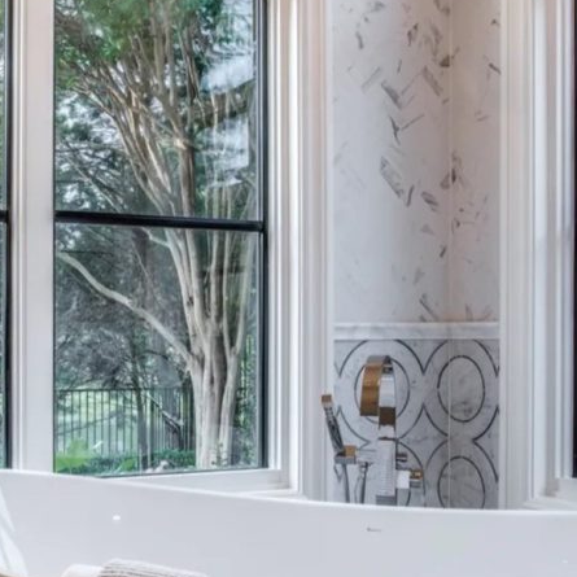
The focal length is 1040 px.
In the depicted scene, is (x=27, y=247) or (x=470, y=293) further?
(x=470, y=293)

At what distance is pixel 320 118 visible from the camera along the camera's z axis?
2.83m

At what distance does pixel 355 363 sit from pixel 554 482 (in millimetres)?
592

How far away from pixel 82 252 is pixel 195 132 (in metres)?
0.46

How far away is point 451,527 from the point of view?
2.23 m

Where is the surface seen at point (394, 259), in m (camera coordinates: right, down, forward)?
(0.29, -0.08, 2.95)

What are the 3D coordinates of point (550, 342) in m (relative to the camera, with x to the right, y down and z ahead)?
(0.67, 0.14, 2.74)

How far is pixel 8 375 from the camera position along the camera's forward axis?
250cm

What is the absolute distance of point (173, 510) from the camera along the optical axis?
2.32 metres

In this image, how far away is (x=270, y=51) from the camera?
2.89 metres

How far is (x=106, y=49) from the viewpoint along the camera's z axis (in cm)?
268

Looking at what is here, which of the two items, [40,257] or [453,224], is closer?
[40,257]

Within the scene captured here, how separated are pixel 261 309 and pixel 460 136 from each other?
756 millimetres

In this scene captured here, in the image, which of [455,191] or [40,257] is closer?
[40,257]

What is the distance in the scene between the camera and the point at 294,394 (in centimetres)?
279

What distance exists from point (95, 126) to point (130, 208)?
0.74ft

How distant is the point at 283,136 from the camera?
9.36 ft

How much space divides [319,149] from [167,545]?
1.13 meters

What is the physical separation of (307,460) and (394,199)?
30.3 inches

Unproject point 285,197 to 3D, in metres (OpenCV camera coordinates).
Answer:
(-0.01, -0.24, 2.83)

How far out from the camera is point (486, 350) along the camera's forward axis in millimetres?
2883
